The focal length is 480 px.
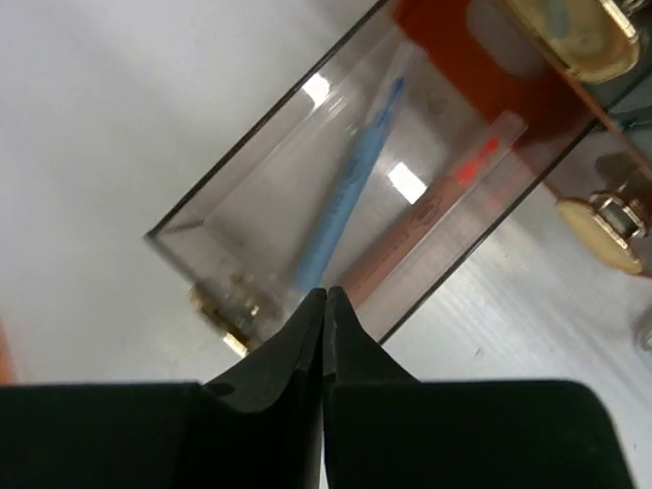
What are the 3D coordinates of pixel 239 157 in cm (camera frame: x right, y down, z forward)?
(-3.8, -3.8, 21.0)

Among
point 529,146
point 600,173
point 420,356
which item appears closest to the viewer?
point 600,173

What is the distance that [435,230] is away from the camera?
21.7cm

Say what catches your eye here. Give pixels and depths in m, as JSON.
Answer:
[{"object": "drawer", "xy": [236, 221], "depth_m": 0.212}, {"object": "orange pen", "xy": [440, 215], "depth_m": 0.211}, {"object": "blue pen", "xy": [349, 185], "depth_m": 0.209}]

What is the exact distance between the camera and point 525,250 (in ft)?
0.72

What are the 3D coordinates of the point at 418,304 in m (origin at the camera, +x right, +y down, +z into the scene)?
(0.043, 0.028, 0.220)

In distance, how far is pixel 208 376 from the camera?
0.714 feet

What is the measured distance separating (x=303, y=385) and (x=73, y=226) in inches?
6.74

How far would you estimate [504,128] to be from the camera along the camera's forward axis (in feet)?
0.68

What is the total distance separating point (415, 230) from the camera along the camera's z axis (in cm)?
20.7

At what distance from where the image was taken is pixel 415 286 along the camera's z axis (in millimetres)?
219

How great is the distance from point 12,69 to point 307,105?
4.87 inches

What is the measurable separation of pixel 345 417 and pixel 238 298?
0.464 ft

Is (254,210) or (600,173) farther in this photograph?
(254,210)

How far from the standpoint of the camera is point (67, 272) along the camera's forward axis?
0.21m

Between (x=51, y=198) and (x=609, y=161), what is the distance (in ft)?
0.72

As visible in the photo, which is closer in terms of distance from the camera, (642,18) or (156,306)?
(642,18)

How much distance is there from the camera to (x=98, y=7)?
20.1 cm
